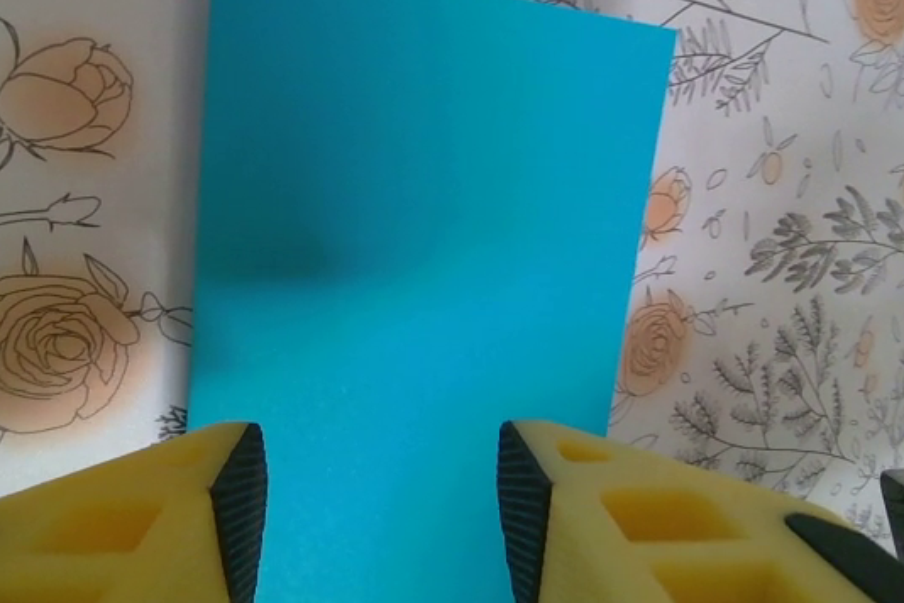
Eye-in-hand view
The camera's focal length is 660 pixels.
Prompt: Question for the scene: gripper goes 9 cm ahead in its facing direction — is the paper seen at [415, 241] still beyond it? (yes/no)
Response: no

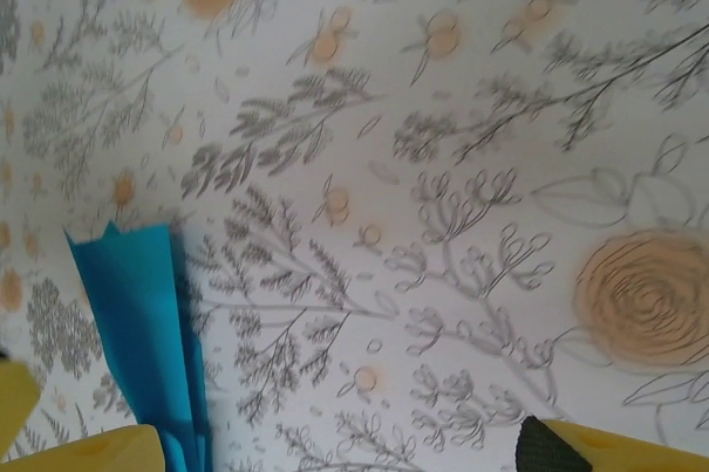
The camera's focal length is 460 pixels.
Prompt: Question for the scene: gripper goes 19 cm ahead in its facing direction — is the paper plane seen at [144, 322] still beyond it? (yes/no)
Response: no

